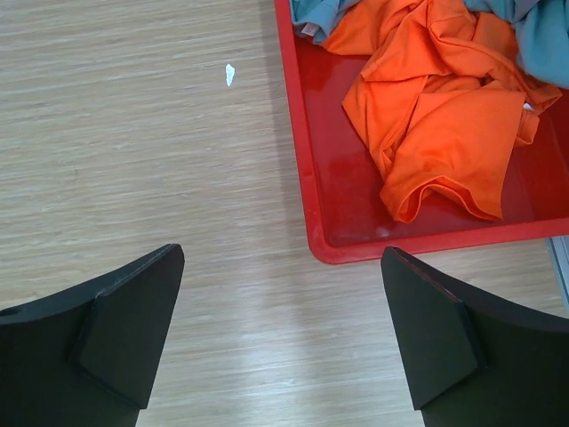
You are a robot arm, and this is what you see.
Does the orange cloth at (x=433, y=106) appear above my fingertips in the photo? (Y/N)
Y.

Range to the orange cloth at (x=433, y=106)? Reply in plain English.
About 13.8 in from the camera.

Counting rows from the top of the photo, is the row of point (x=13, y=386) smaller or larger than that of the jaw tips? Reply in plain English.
The row number is larger for point (x=13, y=386).

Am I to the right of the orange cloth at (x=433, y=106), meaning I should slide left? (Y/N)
N.

